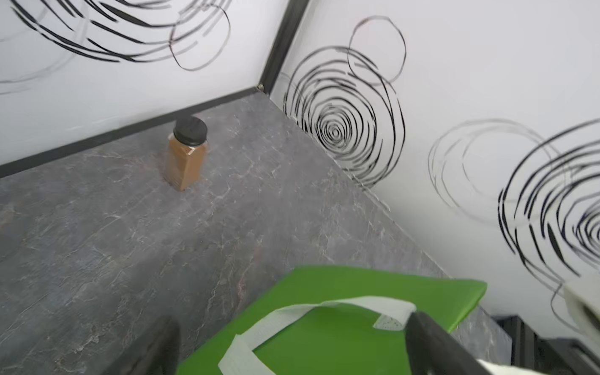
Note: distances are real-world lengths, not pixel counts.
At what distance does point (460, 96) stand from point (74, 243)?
0.616 meters

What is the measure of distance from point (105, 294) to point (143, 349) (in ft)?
1.030

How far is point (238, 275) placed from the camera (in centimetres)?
40.4

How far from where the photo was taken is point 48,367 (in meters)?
0.275

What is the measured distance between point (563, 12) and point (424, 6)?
7.32 inches

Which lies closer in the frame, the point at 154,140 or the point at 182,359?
the point at 182,359

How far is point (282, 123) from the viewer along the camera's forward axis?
63.4cm

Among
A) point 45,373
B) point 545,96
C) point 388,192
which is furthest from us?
point 388,192

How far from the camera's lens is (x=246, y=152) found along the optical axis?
21.26 inches

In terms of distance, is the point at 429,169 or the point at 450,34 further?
the point at 429,169

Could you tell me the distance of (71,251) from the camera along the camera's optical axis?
33.1 centimetres

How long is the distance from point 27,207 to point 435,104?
2.084 feet

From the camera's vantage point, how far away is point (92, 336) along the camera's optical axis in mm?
301

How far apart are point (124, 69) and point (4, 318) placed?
1.033 ft

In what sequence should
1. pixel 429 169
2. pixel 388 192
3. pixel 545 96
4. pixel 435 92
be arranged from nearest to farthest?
pixel 545 96, pixel 435 92, pixel 429 169, pixel 388 192

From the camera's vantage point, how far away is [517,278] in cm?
57.4

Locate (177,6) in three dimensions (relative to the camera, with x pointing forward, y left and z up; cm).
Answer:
(40.0, 18.4, 25.4)

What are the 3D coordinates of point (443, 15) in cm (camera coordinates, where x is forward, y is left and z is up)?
(46.3, -24.0, 27.1)

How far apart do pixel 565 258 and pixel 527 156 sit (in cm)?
18.6

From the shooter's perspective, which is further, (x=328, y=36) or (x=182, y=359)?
(x=328, y=36)

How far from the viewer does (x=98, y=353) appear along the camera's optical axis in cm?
29.6

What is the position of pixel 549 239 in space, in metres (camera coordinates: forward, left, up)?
(0.515, -0.434, -0.082)

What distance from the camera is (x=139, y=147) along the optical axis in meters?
0.443
